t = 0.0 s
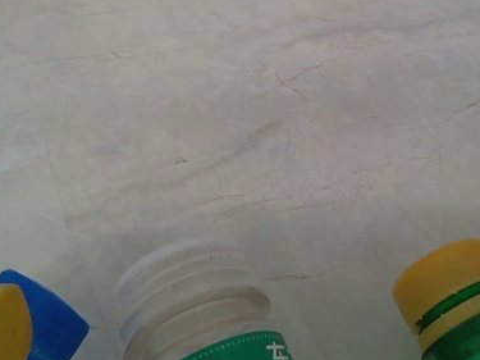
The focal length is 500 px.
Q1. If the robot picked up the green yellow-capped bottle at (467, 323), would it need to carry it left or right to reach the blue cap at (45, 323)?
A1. left

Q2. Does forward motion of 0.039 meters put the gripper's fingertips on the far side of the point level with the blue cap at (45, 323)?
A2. yes

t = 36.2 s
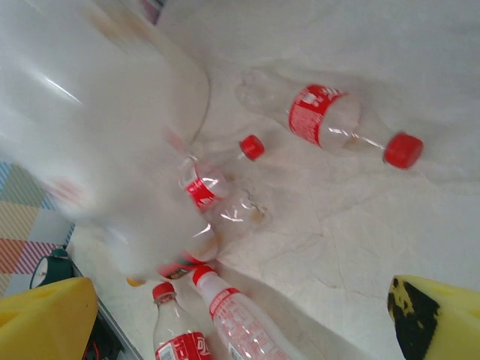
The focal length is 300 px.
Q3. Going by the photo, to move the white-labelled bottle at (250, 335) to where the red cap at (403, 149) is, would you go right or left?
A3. right

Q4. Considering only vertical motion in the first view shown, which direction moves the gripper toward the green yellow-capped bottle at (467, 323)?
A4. down

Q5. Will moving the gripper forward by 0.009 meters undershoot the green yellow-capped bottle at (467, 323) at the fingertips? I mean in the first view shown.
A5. yes

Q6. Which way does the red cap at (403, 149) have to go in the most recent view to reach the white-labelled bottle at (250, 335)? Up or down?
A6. down

